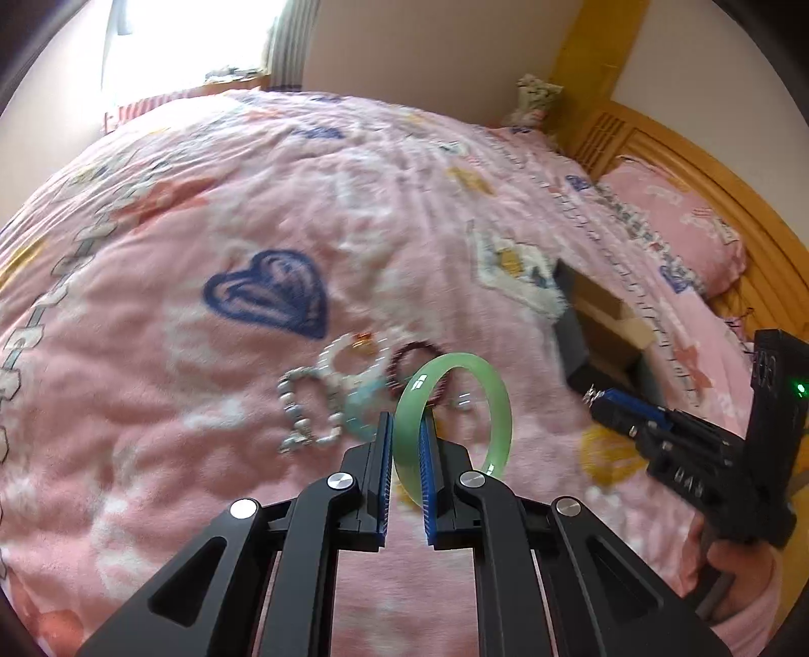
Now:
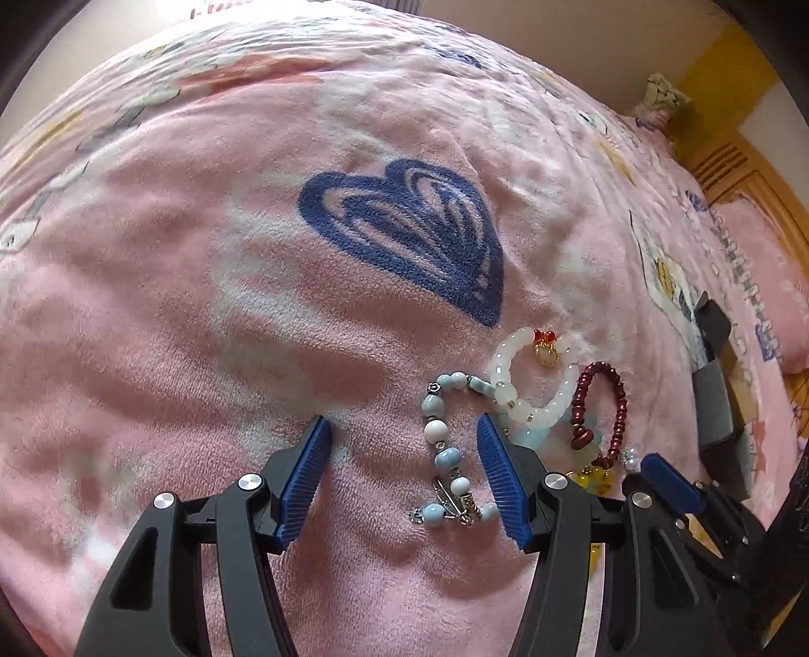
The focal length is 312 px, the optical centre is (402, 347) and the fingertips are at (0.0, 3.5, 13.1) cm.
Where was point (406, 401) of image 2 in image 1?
[270, 387]
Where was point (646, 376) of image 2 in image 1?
[470, 340]
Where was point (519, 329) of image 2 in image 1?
[342, 336]
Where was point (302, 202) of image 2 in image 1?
[204, 296]
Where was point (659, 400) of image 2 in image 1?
[492, 355]
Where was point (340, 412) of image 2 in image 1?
[235, 399]
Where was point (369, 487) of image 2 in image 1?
[254, 434]
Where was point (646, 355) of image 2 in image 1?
[468, 326]
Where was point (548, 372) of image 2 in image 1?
[369, 356]
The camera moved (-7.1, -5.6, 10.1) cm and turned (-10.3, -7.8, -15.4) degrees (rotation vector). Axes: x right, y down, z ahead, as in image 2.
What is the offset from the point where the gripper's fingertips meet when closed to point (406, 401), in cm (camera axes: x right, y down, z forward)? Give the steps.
Same point in image 1: (270, 387)
Lens distortion: small
With the camera's turn undone = (270, 387) rotated by (10.3, 7.8, 15.4) degrees = (319, 301)
Shift in y = 301 - 401 = -100 px
Pixels from centre = 301 - 347 = -46 px
Depth = (focal length * move down - pixels from centre * move ahead) / shift = (312 * (-5.6) - (-46) * 10.1) / (-100) = (-1747.2 - (-464.6)) / (-100) = -1282.6 / (-100) = 12.8 cm
Right of the camera = (x - centre x) * depth / focal length = (406 - 402) * 12.8 / 312 = 0.2 cm
Down from the camera = (y - centre y) * depth / focal length = (401 - 347) * 12.8 / 312 = 2.2 cm
Offset = (right, down, depth) - fingertips = (0.2, 2.2, 12.8) - (0.0, 3.5, 13.1) = (0.2, -1.3, -0.3) cm
Between the fingers? maybe
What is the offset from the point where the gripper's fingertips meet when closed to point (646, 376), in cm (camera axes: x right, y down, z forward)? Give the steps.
Same point in image 1: (470, 340)
Lens distortion: too large to triangulate
Depth by eye ≈ 18.1 cm
Right of the camera ≈ 18.4 cm
Down from the camera ≈ 2.1 cm
Offset = (right, down, depth) - fingertips = (18.4, 2.1, 18.1) - (0.0, 3.5, 13.1) = (18.4, -1.4, 5.0) cm
Between the fingers? no
